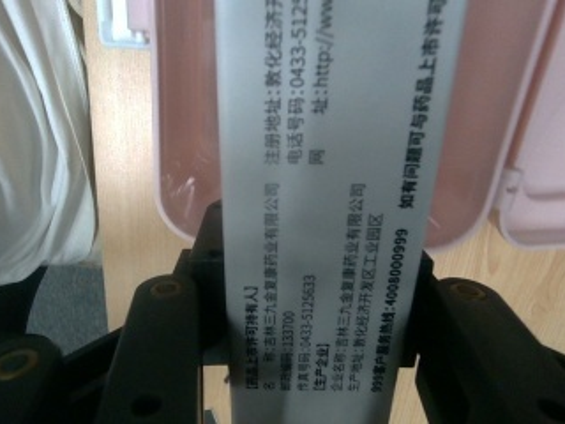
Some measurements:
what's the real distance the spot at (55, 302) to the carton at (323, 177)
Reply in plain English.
From the spot at (55, 302) to the carton at (323, 177) it is 1211 millimeters.

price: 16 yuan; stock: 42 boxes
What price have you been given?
The price I've been given is 16 yuan.

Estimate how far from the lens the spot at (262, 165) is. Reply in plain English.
Measured from the camera, the spot at (262, 165) is 62 millimeters away.

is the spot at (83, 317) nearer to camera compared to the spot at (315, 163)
no

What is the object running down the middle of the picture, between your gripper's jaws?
It is a white medicine box with Chinese text printed on it.

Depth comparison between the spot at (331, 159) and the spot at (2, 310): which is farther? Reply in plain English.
Seen from the camera, of the spot at (331, 159) and the spot at (2, 310) the further one is the spot at (2, 310).

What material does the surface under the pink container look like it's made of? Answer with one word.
Wood

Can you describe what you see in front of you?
My black gripper is around a pale medicine box printed with Chinese text. Behind it is an open pink plastic container on a light wooden surface. Some white material is at the left edge of the view.

